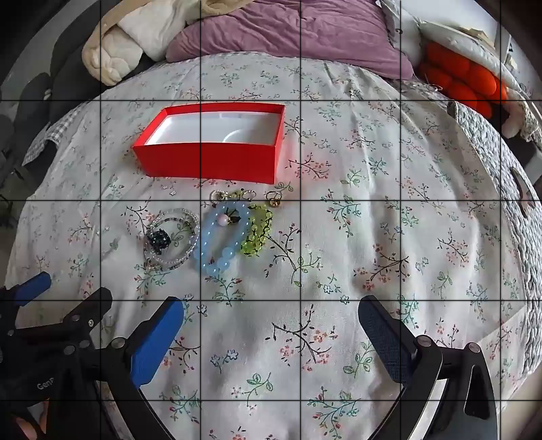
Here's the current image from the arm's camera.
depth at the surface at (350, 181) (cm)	23.4
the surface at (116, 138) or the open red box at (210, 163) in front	open red box at (210, 163)
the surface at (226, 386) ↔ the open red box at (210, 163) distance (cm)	22.0
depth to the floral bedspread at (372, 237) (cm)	20.3
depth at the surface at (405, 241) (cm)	19.2
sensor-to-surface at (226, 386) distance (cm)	13.0
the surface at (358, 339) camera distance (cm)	15.2
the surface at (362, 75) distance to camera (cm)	34.8
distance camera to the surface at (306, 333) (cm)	15.2
